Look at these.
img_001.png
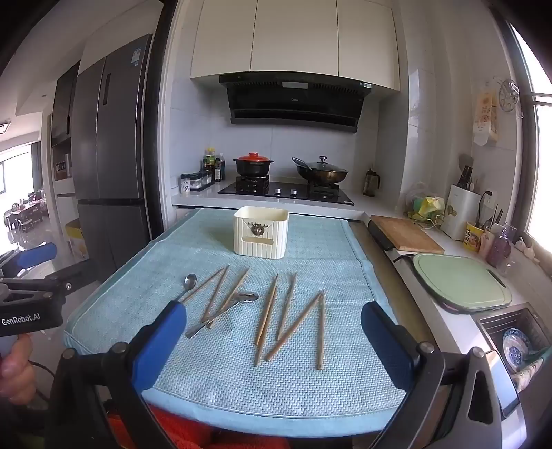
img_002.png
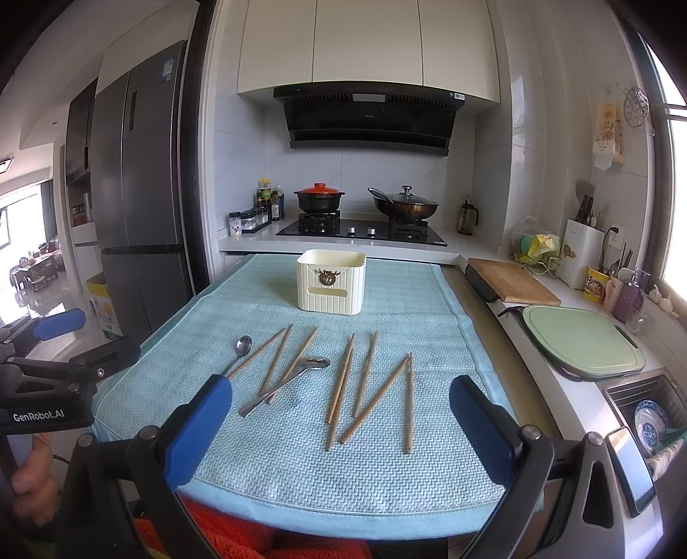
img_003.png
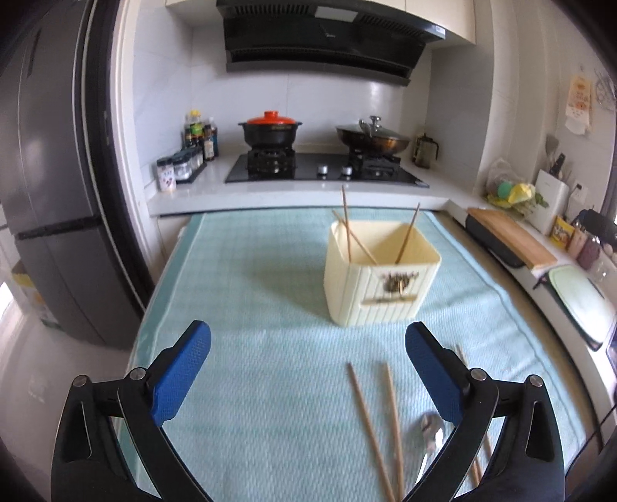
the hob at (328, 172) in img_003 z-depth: 33 inches.
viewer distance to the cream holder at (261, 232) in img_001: 25 inches.
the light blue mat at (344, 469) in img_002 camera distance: 12 inches.
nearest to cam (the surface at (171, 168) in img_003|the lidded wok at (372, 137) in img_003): The surface at (171, 168) in img_003.
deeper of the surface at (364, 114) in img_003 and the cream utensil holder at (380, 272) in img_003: The surface at (364, 114) in img_003.
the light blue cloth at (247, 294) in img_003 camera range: 17 inches.
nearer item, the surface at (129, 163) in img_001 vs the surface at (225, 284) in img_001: The surface at (225, 284) in img_001.
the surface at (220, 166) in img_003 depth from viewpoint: 35 inches.
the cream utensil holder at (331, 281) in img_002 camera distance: 24 inches.
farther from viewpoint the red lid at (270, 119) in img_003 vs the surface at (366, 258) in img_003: The red lid at (270, 119) in img_003.
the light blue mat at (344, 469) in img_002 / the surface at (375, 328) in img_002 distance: 14 inches.
